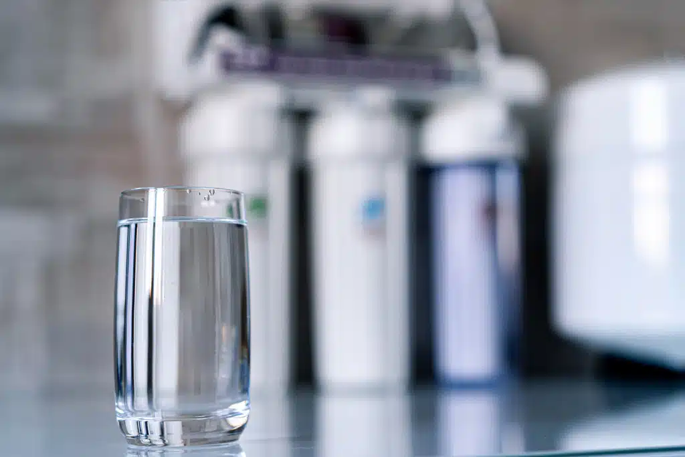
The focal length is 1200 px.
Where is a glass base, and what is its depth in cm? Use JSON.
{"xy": [183, 429], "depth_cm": 67.4}
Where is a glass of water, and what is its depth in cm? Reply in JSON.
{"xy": [182, 315], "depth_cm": 68.4}
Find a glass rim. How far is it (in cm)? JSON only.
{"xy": [178, 188], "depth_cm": 68.1}
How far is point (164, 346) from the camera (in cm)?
68.3
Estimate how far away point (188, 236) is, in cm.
68.4
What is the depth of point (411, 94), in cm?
102.1
